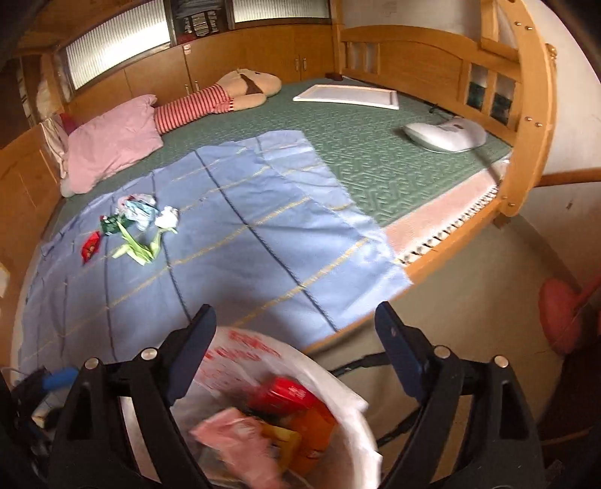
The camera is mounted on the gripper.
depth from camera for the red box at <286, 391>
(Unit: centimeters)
23.6 centimeters.
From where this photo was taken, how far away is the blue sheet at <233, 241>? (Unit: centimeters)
39.3 centimeters.
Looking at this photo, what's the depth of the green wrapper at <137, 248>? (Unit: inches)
13.6 inches.
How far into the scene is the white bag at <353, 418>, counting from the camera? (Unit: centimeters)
13.8 centimeters.
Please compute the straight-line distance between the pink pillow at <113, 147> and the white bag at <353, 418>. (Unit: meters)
1.126 meters.
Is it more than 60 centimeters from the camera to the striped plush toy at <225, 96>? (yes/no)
Yes.
